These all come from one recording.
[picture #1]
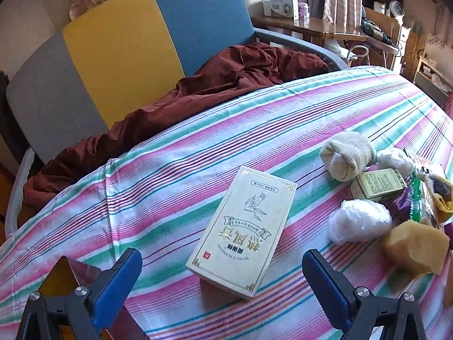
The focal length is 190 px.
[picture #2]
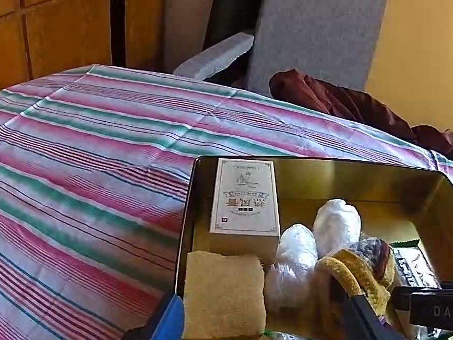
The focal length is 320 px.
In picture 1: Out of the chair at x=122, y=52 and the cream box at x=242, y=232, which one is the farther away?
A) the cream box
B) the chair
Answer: B
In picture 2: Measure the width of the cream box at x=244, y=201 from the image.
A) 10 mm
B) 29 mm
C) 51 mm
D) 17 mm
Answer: C
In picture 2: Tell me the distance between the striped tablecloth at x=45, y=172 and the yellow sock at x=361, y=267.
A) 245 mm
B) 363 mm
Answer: B
